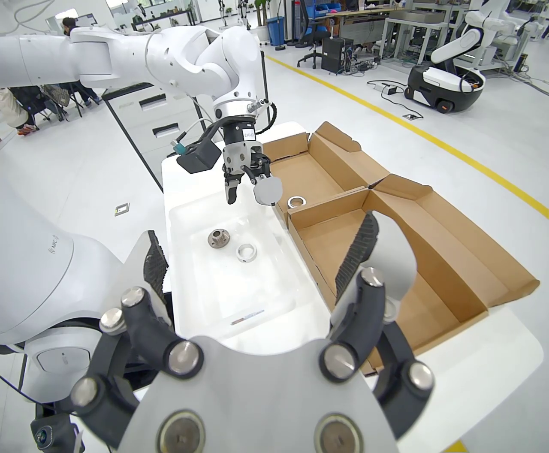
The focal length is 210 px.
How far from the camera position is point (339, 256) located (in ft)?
1.500

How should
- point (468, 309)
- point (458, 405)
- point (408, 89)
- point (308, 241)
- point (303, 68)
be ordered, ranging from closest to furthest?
point (458, 405)
point (468, 309)
point (308, 241)
point (408, 89)
point (303, 68)

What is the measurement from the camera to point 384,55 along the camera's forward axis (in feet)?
11.149

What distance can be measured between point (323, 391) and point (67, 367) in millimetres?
591

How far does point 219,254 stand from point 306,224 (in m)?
0.224

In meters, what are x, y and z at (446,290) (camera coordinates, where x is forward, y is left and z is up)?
(0.357, -0.335, -0.134)

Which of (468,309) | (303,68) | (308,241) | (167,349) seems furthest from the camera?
(303,68)

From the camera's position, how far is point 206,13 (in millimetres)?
4685

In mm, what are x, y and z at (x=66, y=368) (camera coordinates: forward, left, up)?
(385, 401, -308)

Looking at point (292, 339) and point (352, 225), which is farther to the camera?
point (352, 225)

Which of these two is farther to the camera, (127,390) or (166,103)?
(166,103)

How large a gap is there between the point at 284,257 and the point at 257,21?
20.766ft

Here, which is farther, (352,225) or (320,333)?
(352,225)

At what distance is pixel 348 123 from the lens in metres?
2.139

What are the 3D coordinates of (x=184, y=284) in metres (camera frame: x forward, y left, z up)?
(0.459, 0.179, -0.149)

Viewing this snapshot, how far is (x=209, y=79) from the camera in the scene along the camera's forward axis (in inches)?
12.54

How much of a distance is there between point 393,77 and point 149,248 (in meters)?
3.823

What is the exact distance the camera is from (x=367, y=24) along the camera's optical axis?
3.170 meters

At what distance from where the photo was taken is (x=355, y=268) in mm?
86

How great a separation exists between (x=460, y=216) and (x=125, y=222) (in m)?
1.907

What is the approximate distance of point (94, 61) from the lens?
1.088 feet

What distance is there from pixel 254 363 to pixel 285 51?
17.981 ft

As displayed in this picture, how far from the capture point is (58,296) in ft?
1.112
